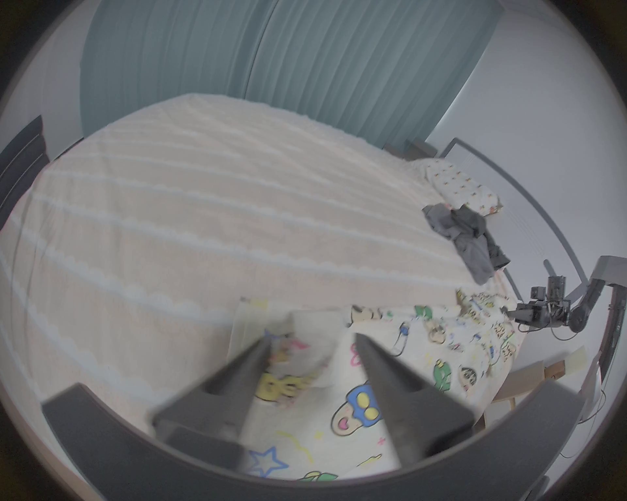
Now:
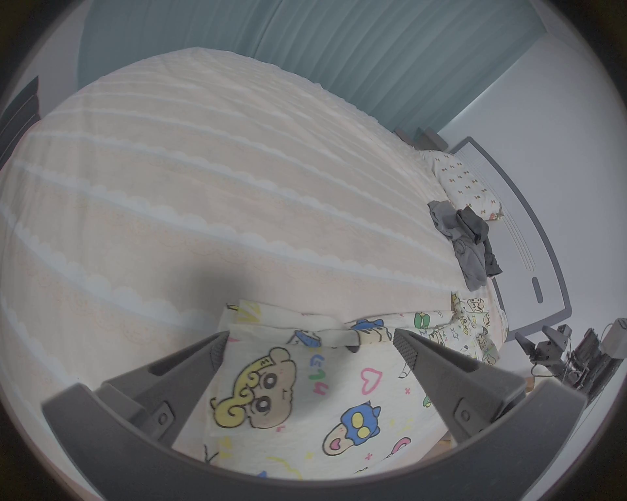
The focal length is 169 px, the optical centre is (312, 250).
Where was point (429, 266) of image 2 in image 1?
[428, 265]
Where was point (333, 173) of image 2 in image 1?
[324, 195]
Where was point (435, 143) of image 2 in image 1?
[424, 151]
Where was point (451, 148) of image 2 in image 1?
[441, 153]
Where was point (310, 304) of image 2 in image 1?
[311, 301]
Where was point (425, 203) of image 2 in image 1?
[419, 209]
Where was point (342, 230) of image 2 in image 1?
[336, 240]
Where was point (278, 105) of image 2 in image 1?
[271, 142]
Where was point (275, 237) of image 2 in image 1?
[278, 250]
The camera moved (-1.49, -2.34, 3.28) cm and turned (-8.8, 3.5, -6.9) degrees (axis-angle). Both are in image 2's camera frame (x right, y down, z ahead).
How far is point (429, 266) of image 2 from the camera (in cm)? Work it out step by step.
In image 1: (428, 265)
Lens distortion: too large to triangulate
Depth ≈ 30.0 cm
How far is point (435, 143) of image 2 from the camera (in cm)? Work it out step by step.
In image 1: (424, 151)
Lens distortion: too large to triangulate
Depth ≈ 113.9 cm
